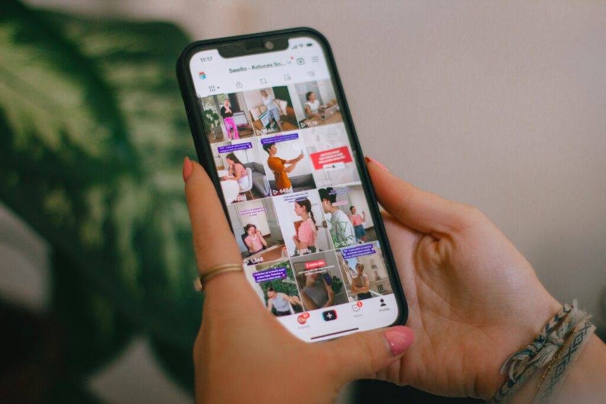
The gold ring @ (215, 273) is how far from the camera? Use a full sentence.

The distance between the lens and the gold ring @ (215, 273) is 22.1 cm.

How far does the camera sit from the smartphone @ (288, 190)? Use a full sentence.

In this image, the depth of the smartphone @ (288, 190) is roughly 26.9 cm.

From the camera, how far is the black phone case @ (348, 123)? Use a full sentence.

The camera's distance to the black phone case @ (348, 123) comes out to 27.9 cm.

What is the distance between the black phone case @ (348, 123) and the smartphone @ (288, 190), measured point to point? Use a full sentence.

Taking depth into account, the black phone case @ (348, 123) and the smartphone @ (288, 190) are 4.3 cm apart.

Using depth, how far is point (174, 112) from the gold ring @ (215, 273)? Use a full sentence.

The direct distance between point (174, 112) and the gold ring @ (215, 273) works out to 15.0 cm.

